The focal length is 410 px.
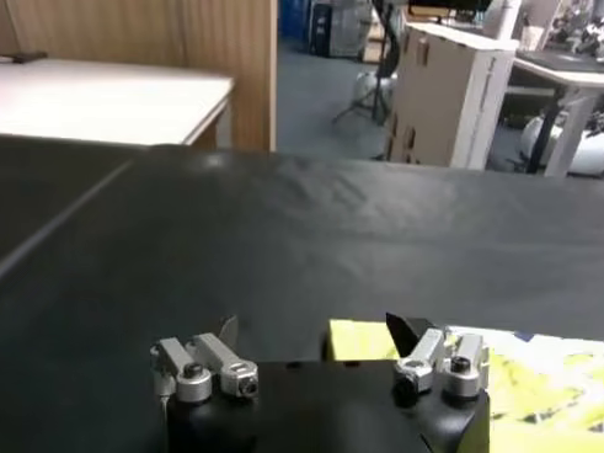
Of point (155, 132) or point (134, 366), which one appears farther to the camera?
point (155, 132)

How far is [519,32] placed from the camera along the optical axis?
5.437 ft

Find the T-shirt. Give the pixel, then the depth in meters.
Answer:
[361, 340], 0.280 meters

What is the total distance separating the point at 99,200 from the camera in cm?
45.3

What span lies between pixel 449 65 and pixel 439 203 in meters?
0.89

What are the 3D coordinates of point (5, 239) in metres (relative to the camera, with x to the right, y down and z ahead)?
(-0.283, 0.012, 0.379)

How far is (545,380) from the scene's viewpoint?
0.25 meters

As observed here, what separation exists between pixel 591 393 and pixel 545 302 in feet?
0.37

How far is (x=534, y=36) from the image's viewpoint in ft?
5.29

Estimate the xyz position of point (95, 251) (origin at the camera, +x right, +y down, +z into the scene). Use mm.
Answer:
(-193, 23, 372)

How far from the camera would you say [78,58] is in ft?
4.14

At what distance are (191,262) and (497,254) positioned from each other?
0.30 m

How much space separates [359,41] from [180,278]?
5.87 meters

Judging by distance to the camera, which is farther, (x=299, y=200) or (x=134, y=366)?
(x=299, y=200)

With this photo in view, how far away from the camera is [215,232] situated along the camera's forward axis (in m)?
0.41

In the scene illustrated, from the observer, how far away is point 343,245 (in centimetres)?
40.4

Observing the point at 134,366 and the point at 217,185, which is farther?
the point at 217,185

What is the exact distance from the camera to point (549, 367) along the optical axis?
0.26 meters
